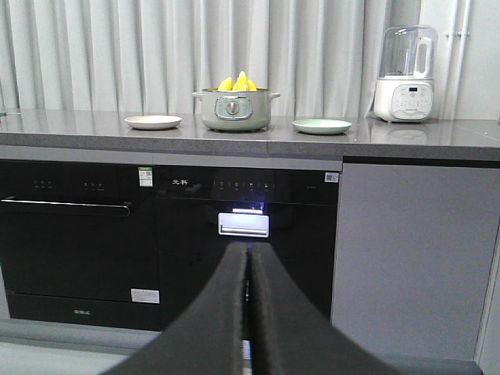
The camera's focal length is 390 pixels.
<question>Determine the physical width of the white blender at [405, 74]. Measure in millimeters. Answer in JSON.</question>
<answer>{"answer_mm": 209}</answer>
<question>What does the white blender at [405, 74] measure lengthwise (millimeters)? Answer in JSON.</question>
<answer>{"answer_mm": 366}</answer>
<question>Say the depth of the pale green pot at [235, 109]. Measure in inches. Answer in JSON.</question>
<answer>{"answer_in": 48.6}</answer>
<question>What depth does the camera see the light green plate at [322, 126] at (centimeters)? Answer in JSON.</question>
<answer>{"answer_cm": 135.6}</answer>
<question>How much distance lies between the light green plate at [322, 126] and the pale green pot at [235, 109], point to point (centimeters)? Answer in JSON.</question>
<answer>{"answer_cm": 32.4}</answer>
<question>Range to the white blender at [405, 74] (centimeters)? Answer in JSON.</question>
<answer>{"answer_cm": 152.0}</answer>
